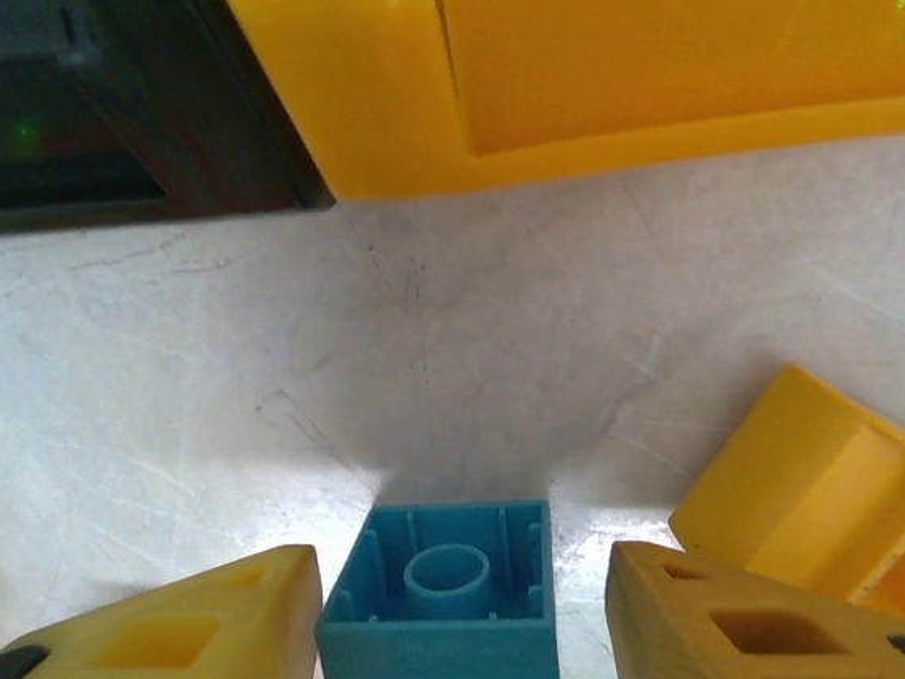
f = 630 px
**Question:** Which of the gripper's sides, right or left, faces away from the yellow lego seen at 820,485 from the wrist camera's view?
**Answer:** left

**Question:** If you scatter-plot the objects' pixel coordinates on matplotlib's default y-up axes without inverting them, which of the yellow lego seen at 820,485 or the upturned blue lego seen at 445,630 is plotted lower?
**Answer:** the yellow lego

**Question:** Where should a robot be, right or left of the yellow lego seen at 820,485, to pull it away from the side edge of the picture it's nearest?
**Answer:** left

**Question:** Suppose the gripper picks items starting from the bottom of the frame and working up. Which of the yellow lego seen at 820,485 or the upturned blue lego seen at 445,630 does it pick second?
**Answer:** the yellow lego

